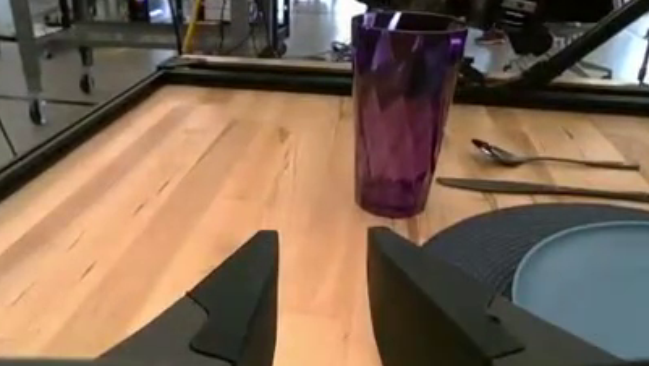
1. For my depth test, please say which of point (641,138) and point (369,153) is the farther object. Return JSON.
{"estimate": "point (641,138)"}
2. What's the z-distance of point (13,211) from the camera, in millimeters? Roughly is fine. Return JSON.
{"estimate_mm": 420}
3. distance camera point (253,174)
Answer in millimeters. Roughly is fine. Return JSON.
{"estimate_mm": 506}
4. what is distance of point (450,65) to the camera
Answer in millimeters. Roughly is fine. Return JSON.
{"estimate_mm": 396}
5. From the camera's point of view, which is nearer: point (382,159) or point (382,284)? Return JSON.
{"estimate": "point (382,284)"}
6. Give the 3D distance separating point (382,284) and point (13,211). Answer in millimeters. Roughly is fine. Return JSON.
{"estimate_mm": 423}
